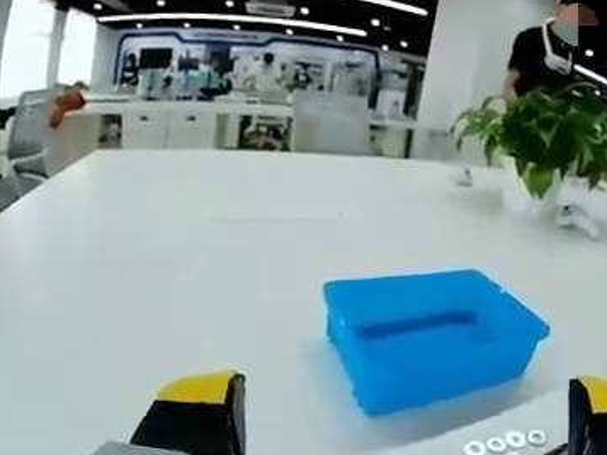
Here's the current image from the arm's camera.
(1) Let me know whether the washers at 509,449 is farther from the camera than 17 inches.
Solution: No.
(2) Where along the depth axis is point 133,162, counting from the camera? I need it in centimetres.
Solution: It's about 88.0 centimetres away.
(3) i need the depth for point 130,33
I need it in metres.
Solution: I'd estimate 4.831 metres.
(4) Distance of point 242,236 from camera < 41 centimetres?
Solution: No.
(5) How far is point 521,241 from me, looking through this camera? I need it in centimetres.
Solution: Roughly 55.2 centimetres from the viewpoint.
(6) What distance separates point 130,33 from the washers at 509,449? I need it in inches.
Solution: The distance is about 255.5 inches.
